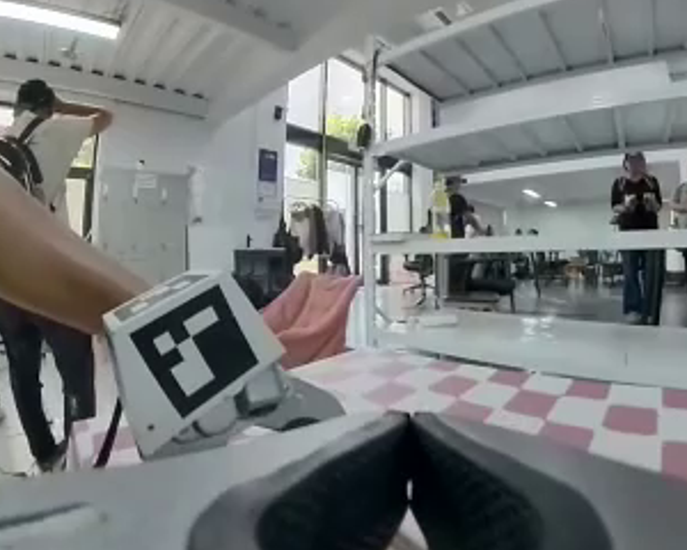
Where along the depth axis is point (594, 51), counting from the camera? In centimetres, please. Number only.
111.5
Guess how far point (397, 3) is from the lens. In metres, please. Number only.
2.031
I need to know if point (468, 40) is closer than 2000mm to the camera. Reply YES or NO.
YES
